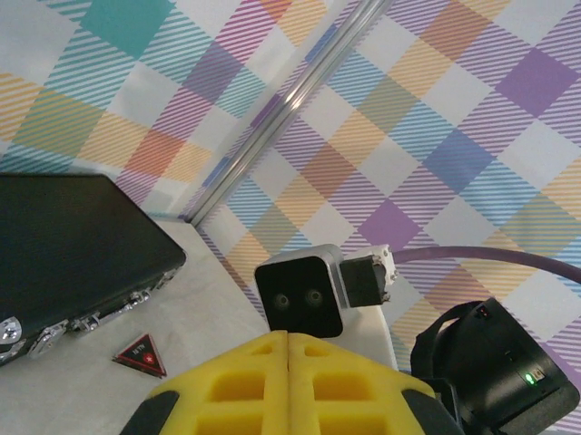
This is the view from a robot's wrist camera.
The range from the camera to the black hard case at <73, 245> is 16 inches.
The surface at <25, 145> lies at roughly 18 inches from the camera.
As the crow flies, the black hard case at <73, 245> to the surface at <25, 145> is 7 inches.
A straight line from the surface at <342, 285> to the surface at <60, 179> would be 18 inches long.
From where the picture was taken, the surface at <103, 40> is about 17 inches away.
